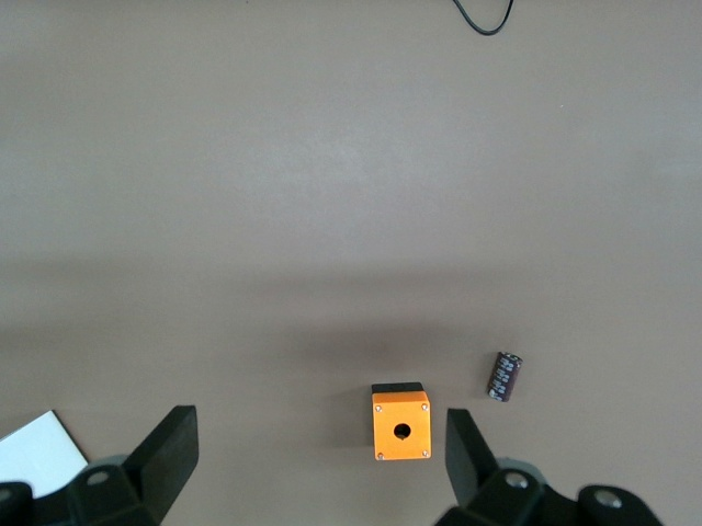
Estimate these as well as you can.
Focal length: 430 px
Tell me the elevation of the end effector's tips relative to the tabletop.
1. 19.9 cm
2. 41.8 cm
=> 2.
